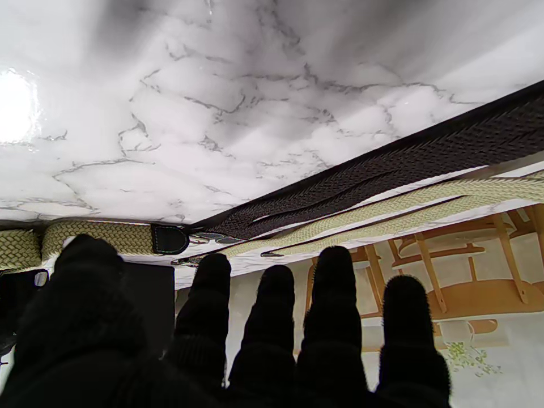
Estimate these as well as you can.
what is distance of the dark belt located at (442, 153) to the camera 20.8 cm.
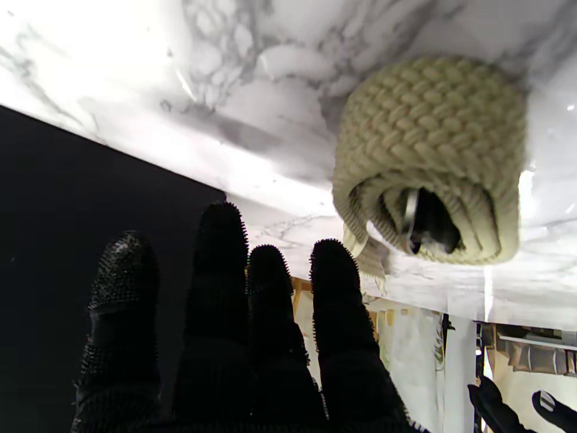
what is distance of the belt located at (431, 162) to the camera 8.0 cm.
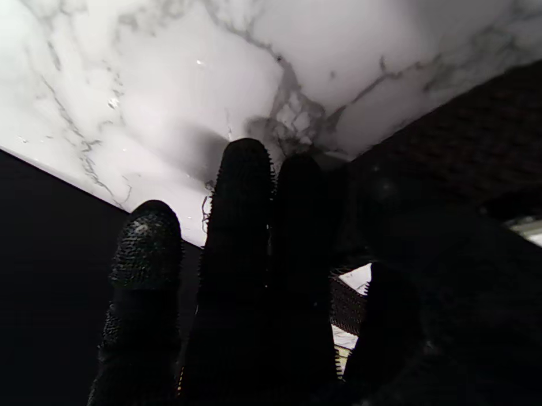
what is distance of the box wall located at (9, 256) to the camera 14.0 cm.
